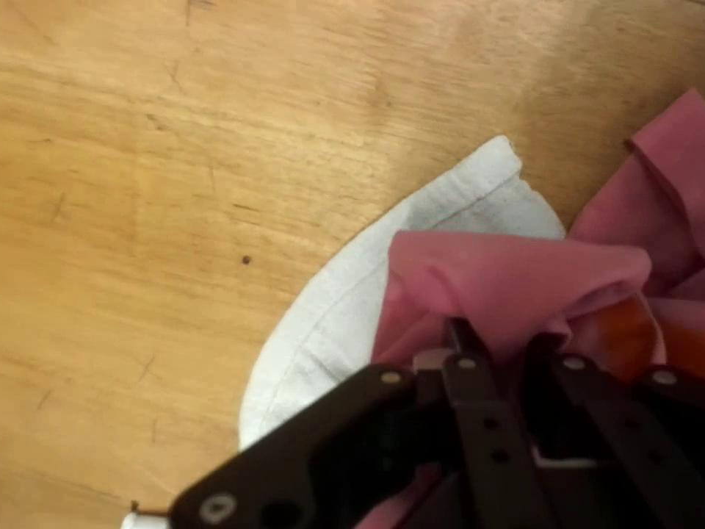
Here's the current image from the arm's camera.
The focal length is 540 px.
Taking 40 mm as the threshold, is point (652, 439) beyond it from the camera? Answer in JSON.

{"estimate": true}

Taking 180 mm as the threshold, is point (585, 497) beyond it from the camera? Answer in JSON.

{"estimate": false}

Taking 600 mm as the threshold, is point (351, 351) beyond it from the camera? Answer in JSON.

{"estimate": false}

